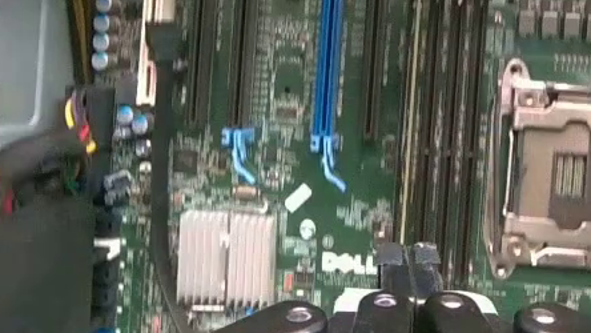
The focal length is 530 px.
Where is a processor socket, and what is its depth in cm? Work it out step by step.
Position in the image: (570, 161)
Edge pixels: (564, 267), (577, 85)
Apparent size = √((577 - 564)² + (267 - 85)²) = 182 px
Real size ≈ 8.5 cm
Distance = focal length × real size / apparent size = 530 × 8.5 / 182 = 24.8 cm
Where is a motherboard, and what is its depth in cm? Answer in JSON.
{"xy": [431, 43], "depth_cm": 24.7}
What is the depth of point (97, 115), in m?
0.24
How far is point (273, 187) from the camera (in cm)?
25.3
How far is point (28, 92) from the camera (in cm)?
22.2
